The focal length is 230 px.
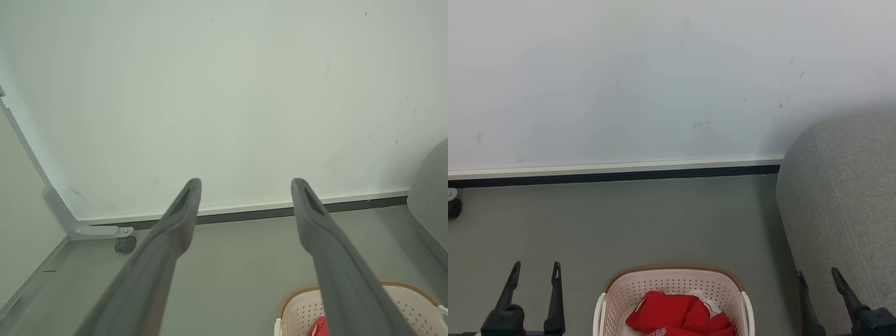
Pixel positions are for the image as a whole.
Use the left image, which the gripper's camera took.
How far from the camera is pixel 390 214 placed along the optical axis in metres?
0.696

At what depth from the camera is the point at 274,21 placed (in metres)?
0.518

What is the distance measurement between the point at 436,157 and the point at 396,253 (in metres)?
0.283

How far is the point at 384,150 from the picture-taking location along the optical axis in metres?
0.639

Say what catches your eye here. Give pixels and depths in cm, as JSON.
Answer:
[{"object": "basket", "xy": [407, 303], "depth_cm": 37.8}]

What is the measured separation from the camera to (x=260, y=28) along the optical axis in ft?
1.730

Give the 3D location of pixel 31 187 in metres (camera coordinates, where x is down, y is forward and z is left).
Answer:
(0.053, 0.655, 0.535)

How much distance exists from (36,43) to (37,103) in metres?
0.154

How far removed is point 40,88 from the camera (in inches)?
24.51

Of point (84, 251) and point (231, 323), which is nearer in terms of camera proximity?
point (231, 323)

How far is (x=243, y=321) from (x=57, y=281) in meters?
0.571

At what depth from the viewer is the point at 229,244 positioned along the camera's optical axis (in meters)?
0.712

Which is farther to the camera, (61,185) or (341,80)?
(61,185)

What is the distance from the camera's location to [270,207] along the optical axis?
0.744 meters

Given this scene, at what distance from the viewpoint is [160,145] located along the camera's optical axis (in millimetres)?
679

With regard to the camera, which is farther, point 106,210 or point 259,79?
point 106,210

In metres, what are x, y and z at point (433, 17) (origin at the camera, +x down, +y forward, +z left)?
(-0.361, 0.479, -0.497)

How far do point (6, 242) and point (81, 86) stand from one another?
0.435 metres
